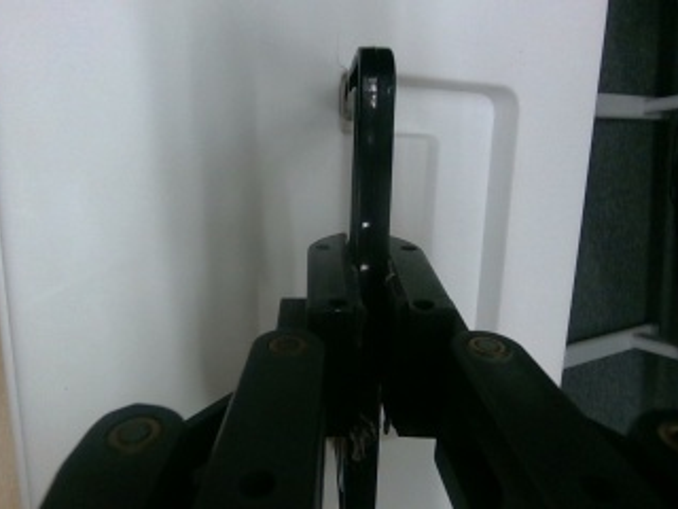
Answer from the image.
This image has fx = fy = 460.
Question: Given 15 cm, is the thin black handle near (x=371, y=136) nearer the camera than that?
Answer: yes

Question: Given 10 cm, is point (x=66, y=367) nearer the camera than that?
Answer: no

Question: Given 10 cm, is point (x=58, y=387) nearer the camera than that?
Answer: no

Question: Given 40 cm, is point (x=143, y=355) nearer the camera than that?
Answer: yes

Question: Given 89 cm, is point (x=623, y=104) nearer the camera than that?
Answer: no

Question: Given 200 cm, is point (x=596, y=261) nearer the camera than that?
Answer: yes

